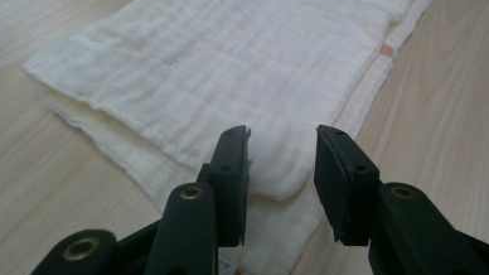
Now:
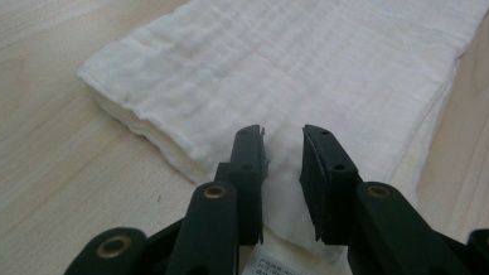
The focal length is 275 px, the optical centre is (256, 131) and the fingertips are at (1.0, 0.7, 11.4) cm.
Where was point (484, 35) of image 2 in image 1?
[431, 40]
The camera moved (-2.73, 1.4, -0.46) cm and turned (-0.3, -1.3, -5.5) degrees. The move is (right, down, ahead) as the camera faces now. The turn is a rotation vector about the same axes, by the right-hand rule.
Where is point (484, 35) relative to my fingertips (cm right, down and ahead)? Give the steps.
In image 1: (431, 40)
Lens distortion: small
Corrected for the turn = (431, 40) rotated by (0.3, 1.3, 5.5) degrees = (448, 55)
Shift in x = 448 - 484 = -36 px
Pixels from centre = 448 - 256 = 192 px
Depth = (focal length * move right - pixels from centre * move ahead) / shift = (275 * (-2.73) - 192 * (-0.46)) / (-36) = (-750.75 - (-88.32)) / (-36) = -662.43 / (-36) = 18.4 cm
Right of the camera ≈ 15.5 cm
Down from the camera ≈ -6.5 cm
From the fingertips = (right, down, depth) - fingertips = (15.5, -6.5, 18.4) - (1.0, 0.7, 11.4) = (14.5, -7.2, 7.0) cm
Between the fingers? no
